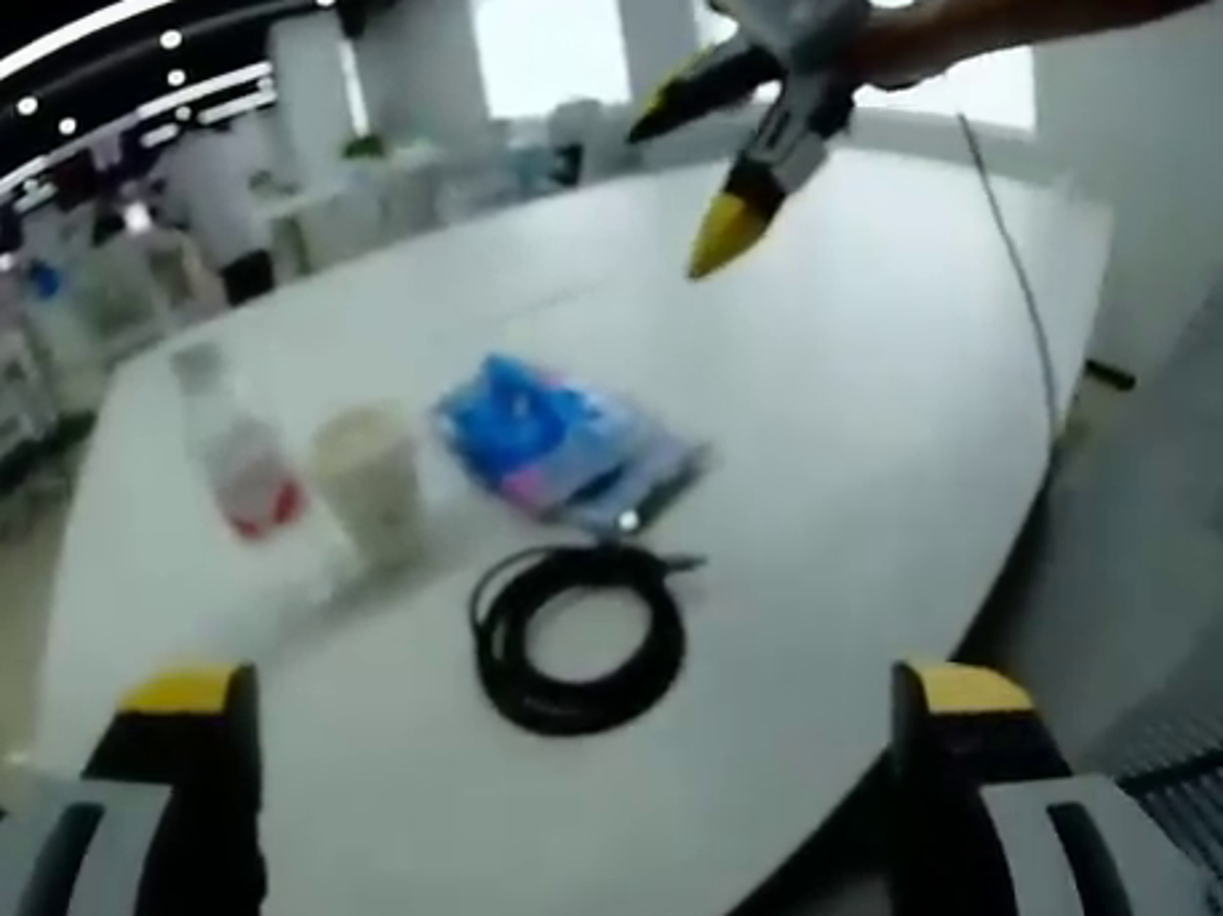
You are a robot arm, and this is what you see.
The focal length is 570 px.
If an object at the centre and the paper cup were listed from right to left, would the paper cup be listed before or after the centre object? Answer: after
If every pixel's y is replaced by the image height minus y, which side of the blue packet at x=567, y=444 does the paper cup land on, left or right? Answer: left
